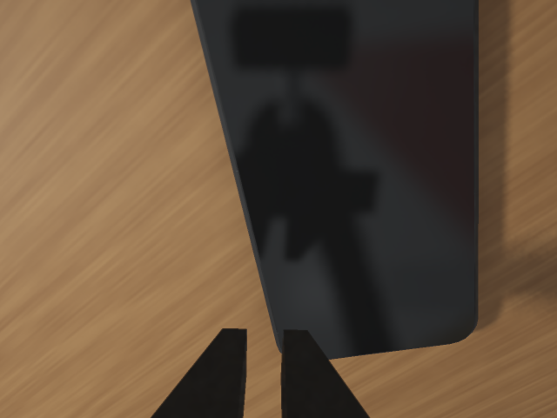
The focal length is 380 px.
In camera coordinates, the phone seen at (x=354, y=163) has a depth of 11.0 cm.
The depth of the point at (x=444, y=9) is 9.5 cm.
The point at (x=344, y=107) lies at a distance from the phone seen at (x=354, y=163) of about 1.6 cm.
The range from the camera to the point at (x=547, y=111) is 11.1 cm.
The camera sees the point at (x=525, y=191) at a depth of 12.1 cm.
